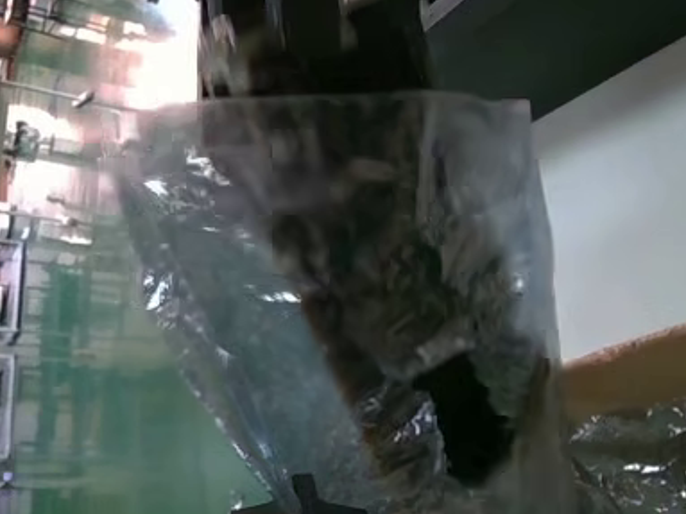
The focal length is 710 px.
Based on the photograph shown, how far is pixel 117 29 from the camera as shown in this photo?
4.280 metres

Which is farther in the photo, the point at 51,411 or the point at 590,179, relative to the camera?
the point at 51,411

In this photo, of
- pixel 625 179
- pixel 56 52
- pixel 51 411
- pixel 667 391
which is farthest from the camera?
pixel 56 52

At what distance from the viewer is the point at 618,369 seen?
29.8 centimetres

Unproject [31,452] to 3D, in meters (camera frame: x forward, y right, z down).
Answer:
(5.152, -2.373, 1.492)

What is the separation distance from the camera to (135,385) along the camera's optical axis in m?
3.476

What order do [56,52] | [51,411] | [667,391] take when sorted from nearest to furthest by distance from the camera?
1. [667,391]
2. [51,411]
3. [56,52]

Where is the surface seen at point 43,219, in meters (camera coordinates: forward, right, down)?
(5.566, -2.467, -0.309)

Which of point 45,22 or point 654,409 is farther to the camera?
point 45,22

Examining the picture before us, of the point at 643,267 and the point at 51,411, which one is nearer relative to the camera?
the point at 643,267

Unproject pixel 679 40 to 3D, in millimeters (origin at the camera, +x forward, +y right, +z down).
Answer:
(440, 201, -130)

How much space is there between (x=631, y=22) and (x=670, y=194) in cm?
10.3

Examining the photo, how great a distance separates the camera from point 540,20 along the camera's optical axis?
404 millimetres

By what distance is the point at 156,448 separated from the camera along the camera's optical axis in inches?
124.26

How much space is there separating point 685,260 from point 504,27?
169 mm

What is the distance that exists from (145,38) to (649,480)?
151.26 inches

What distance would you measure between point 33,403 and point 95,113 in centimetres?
237.8

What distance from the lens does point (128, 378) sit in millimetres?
3561

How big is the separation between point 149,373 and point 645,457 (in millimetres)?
3174

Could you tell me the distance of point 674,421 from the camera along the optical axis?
37.8 centimetres

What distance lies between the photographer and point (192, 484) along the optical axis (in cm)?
279.2

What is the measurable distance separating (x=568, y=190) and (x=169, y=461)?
2847 millimetres

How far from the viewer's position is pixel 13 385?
565.1 centimetres
